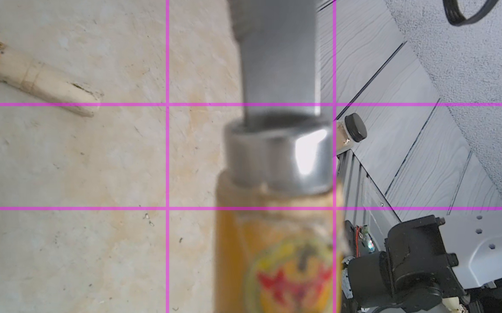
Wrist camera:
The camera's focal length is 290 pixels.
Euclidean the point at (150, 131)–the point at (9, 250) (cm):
13.7
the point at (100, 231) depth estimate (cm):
21.9
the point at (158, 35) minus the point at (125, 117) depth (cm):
7.7
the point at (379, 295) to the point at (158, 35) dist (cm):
41.0
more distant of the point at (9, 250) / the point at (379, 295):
point at (379, 295)
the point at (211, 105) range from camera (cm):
36.9
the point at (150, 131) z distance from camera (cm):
28.5
